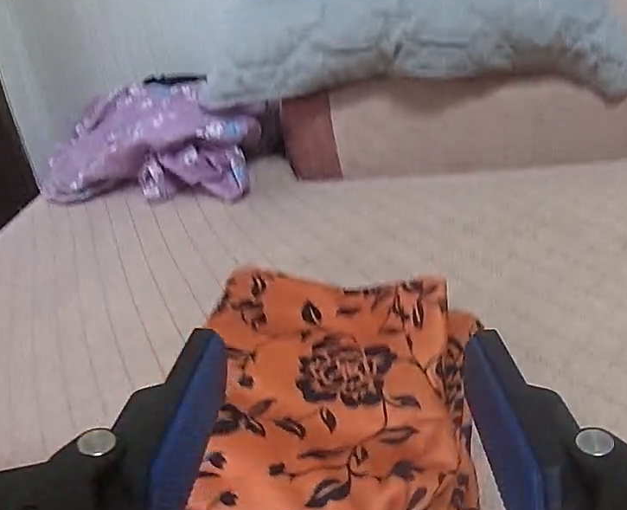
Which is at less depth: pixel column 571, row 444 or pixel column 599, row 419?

Pixel column 571, row 444.

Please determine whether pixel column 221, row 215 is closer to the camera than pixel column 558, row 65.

No.

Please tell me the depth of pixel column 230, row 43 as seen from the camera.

About 751 mm.

